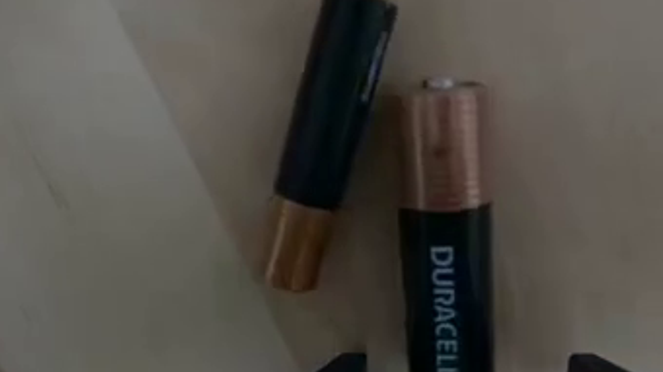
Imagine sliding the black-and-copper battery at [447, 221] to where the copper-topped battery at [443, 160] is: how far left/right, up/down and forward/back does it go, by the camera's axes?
Left: 0.0 inches; up: 0.3 inches; back: 0.1 inches

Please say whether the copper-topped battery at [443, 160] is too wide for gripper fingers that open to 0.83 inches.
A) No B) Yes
A

